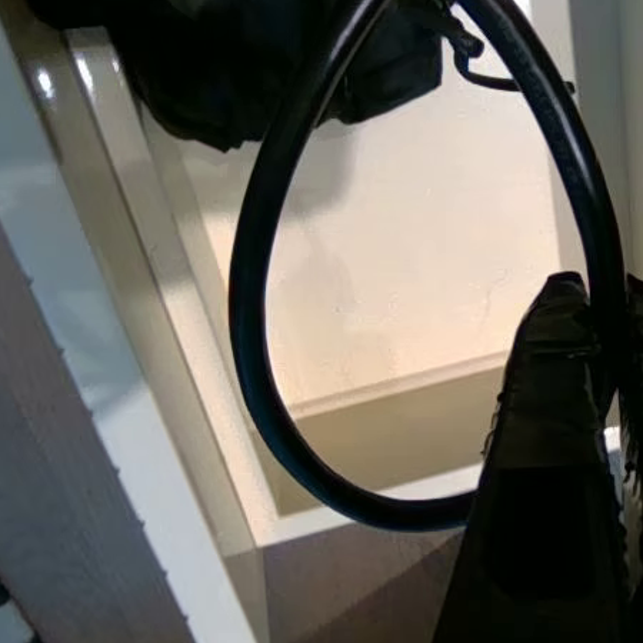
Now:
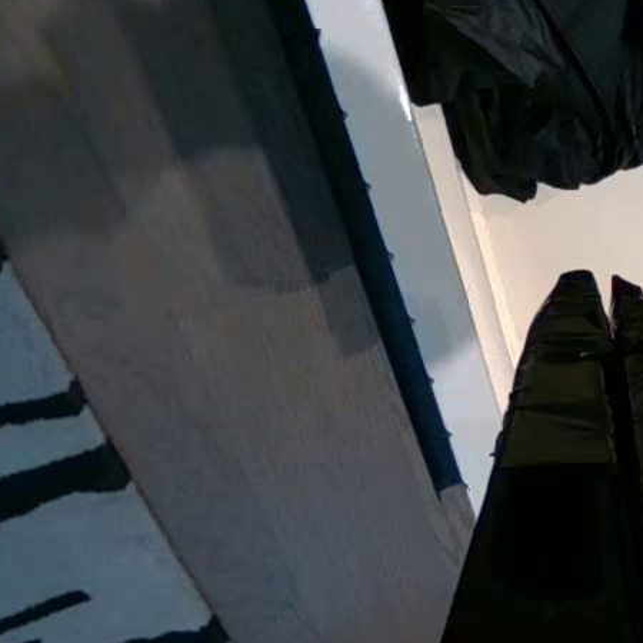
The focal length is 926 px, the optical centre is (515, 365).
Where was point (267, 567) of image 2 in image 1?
[53, 523]
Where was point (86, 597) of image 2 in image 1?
out of view
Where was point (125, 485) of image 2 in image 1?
out of view
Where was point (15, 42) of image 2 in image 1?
out of view
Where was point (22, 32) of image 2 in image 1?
out of view
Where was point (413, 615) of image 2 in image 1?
hidden
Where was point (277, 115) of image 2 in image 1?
hidden
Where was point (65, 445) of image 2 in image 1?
out of view
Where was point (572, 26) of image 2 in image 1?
out of view
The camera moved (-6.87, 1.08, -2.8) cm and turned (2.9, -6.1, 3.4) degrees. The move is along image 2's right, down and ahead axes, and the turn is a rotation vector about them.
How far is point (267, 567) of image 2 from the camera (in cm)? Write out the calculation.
In image 1: (53, 523)
Lens distortion: small
Corrected for the turn = (53, 523) rotated by (-2.9, 6.1, -3.4) degrees = (177, 587)
Parallax in x = 177 − 267 = -90 px
Pixels from centre = 177 − 515 = -338 px
Depth = (focal length × move right − pixels from centre × move ahead) / parallax = (926 × (-6.87) − (-338) × (-2.8)) / (-90) = (-6361.62 − 946.4) / (-90) = -7308.02 / (-90) = 81.2 cm
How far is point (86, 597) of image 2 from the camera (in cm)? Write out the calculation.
In image 1: out of view, so can't triangulate
Depth ≈ 76.3 cm
